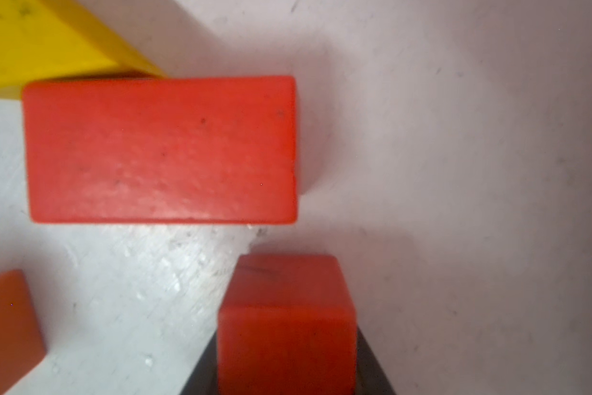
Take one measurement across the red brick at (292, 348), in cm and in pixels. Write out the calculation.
Physical size ≈ 2.9 cm
Edges: (217, 348), (356, 348)
Size in the image = 356 - 217 = 139 px
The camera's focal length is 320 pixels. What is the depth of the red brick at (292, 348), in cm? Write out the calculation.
Depth = focal length * physical size / size in the image = 320 * 2.9 / 139 = 6.7 cm
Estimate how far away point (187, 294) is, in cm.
10.2
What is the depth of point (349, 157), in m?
0.094
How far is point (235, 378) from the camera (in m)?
0.067
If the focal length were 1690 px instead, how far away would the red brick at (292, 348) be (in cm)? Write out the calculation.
Depth = focal length * physical size / size in the image = 1690 * 2.9 / 139 = 35.3 cm
